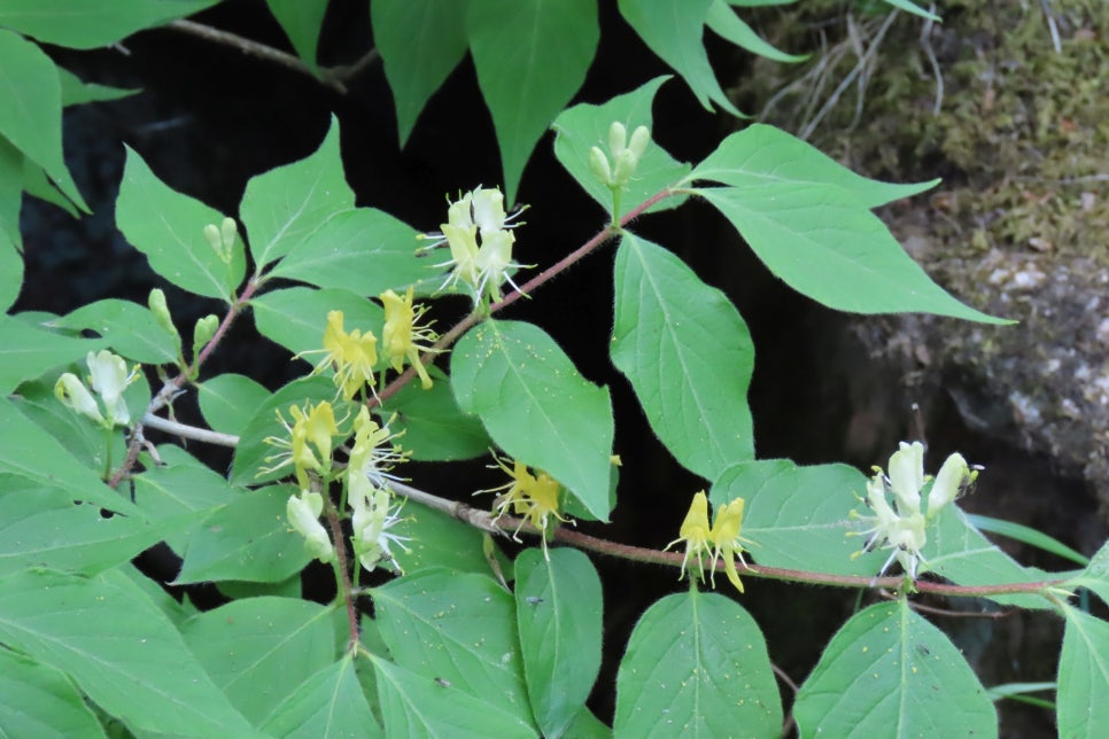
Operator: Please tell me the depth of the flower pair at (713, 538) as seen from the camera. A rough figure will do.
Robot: The estimated depth of the flower pair at (713, 538) from the camera is 0.30 meters.
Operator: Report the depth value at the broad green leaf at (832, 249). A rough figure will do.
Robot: From the viewpoint of this photo, the broad green leaf at (832, 249) is 0.30 meters away.
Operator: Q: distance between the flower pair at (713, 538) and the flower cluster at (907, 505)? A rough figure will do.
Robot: As the crow flies, the flower pair at (713, 538) to the flower cluster at (907, 505) is 0.04 meters.
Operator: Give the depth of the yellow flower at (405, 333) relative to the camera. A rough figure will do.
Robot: The yellow flower at (405, 333) has a depth from the camera of 0.31 meters.
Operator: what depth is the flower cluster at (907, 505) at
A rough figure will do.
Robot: In camera coordinates, the flower cluster at (907, 505) has a depth of 0.30 meters.
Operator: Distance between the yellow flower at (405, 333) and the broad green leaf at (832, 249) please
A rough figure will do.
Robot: Measured in 3D, the distance from the yellow flower at (405, 333) to the broad green leaf at (832, 249) is 0.09 meters.
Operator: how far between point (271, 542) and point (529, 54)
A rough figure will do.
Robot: The straight-line distance between point (271, 542) and point (529, 54) is 0.16 meters.
